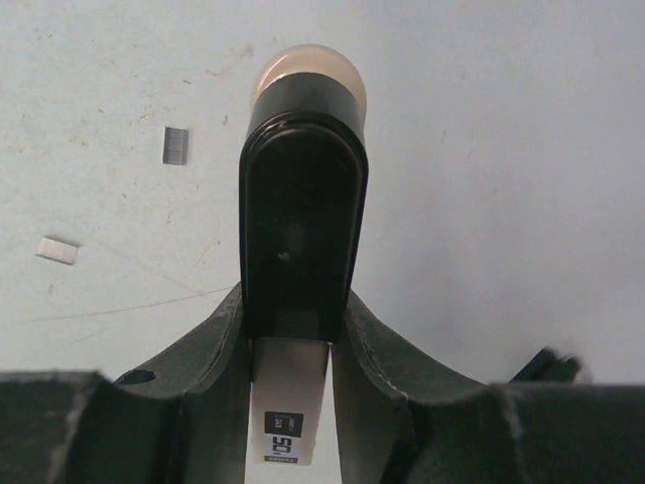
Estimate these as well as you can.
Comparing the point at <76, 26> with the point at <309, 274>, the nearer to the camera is the point at <309, 274>.
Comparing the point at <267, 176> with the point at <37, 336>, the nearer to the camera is the point at <267, 176>.
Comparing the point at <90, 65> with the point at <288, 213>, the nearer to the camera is the point at <288, 213>.
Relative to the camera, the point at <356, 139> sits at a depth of 8.8cm.
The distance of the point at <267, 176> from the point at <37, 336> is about 25.6cm.
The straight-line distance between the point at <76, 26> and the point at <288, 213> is 28.5cm.
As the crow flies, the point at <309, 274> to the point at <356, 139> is 3.3cm.
